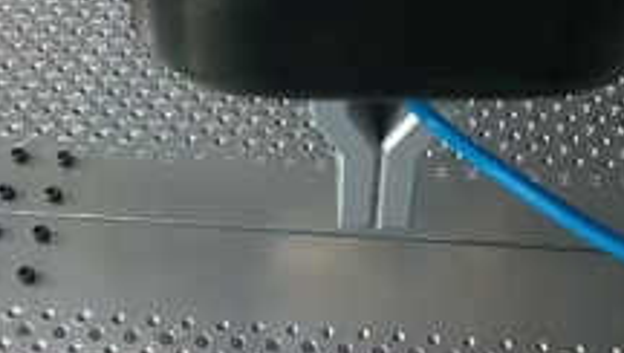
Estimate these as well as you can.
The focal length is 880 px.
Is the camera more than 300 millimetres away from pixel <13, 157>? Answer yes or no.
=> yes
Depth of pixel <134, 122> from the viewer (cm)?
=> 60 centimetres
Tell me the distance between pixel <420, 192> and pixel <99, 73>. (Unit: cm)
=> 25 centimetres
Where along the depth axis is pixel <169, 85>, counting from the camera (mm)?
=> 623 millimetres
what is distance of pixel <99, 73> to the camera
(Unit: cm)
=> 63 centimetres
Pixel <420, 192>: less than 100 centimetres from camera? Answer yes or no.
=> yes
